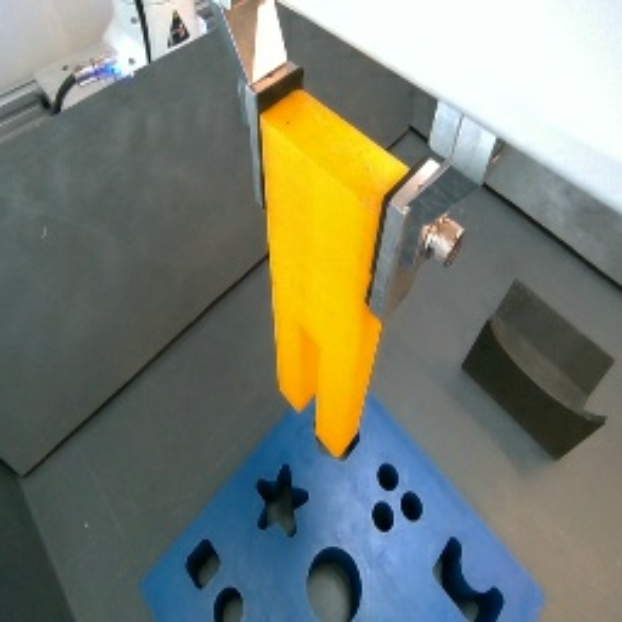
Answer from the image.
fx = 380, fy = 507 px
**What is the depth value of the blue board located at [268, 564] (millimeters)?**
~296 mm

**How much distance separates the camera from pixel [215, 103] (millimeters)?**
~442 mm

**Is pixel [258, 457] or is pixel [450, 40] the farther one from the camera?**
pixel [258, 457]

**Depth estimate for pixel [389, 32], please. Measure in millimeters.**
~78 mm

